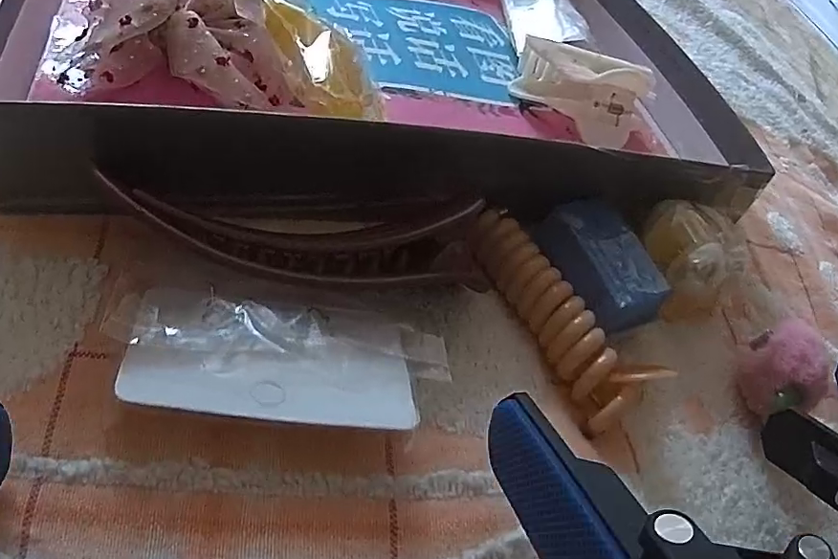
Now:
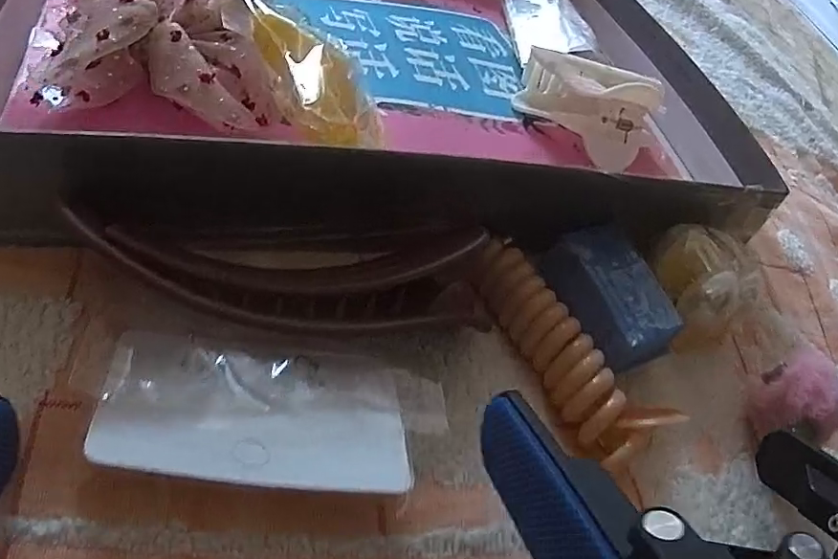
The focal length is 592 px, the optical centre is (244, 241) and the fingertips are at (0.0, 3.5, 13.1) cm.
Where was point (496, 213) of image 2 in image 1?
[492, 187]
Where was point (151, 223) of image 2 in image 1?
[173, 191]
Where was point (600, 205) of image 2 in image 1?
[591, 180]
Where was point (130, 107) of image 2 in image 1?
[150, 88]
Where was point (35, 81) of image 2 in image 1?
[61, 63]
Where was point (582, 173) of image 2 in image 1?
[572, 148]
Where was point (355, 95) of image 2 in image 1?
[360, 77]
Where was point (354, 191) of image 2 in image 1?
[360, 161]
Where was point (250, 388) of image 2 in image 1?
[267, 333]
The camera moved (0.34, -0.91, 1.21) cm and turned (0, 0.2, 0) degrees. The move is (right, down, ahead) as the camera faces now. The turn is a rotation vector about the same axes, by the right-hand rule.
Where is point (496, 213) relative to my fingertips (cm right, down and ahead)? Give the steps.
In image 1: (492, 187)
Lens distortion: too large to triangulate
Estimated depth ≈ 15.2 cm
Right of the camera ≈ 6.9 cm
Down from the camera ≈ -0.8 cm
From the fingertips = (right, down, depth) − fingertips = (6.9, -0.8, 15.2) − (0.0, 3.5, 13.1) = (6.9, -4.3, 2.1) cm
Between the fingers? no
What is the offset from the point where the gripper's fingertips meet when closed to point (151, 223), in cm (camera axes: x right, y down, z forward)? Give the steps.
In image 1: (173, 191)
Lens distortion: small
Corrected for the turn = (173, 191) rotated by (0, -0.2, 0) degrees = (171, 191)
Parallax in y = 191 − 223 = -32 px
Pixels from centre = 191 − 241 = -50 px
Depth = (focal length × move down − pixels from centre × move ahead) ÷ parallax = (592 × (-0.91) − (-50) × 1.21) ÷ (-32) = (-538.72 − (-60.5)) ÷ (-32) = -478.22 ÷ (-32) = 14.9 cm
Right of the camera = (x − centre x) × depth ÷ focal length = (151 − 244) × 14.9 ÷ 592 = -2.3 cm
Down from the camera = (y − centre y) × depth ÷ focal length = (223 − 241) × 14.9 ÷ 592 = -0.5 cm
From the fingertips = (right, down, depth) − fingertips = (-2.3, -0.5, 14.9) − (0.0, 3.5, 13.1) = (-2.3, -4.0, 1.8) cm
Between the fingers? no
